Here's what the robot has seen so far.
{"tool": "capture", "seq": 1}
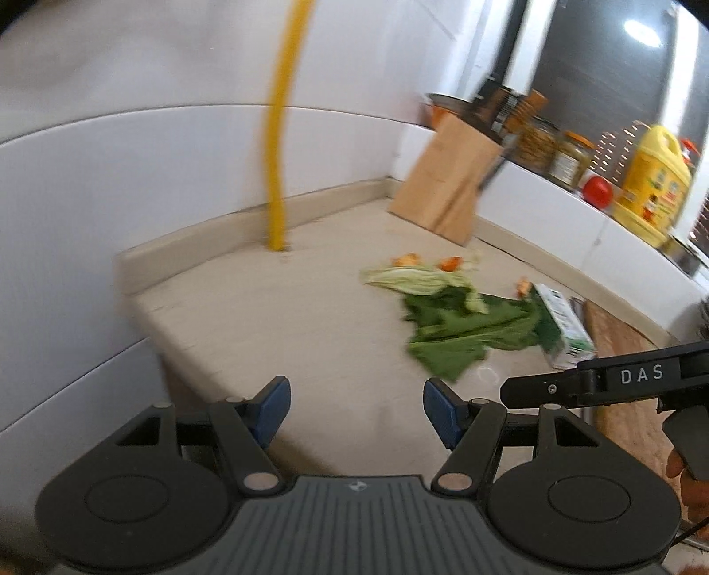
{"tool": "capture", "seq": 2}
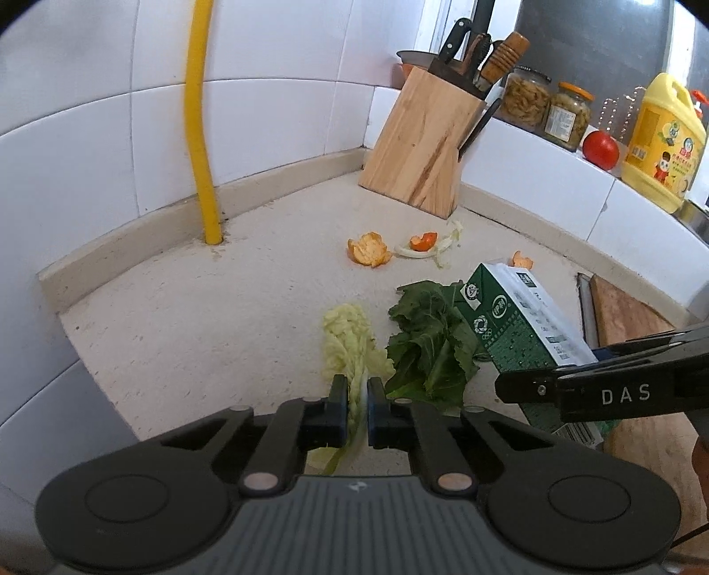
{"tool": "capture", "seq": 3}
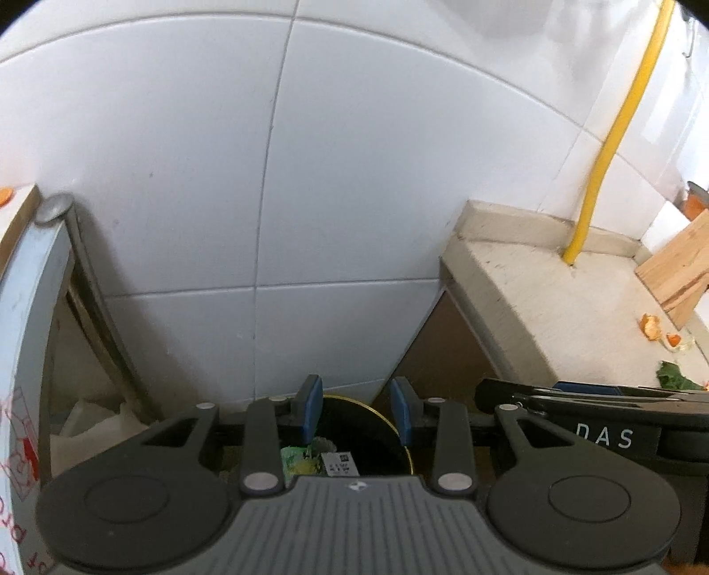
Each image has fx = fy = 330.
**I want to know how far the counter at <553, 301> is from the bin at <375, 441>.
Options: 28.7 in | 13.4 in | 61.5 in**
13.4 in

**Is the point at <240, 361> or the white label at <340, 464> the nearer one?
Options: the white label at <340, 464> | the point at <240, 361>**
the point at <240, 361>

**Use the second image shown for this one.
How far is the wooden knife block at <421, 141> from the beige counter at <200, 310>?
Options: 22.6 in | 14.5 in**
14.5 in

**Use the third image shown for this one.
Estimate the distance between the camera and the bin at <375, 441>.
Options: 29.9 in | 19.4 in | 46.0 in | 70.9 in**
19.4 in

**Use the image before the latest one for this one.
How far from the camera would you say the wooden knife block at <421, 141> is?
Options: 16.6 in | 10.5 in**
16.6 in

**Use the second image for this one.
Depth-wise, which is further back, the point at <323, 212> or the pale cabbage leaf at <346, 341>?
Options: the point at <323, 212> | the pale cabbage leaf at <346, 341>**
the point at <323, 212>

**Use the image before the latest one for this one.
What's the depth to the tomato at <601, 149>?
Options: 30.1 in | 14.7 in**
14.7 in

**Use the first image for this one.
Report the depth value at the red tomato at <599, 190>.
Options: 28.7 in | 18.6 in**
18.6 in

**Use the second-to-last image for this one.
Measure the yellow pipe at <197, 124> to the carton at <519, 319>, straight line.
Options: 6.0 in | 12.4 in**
12.4 in

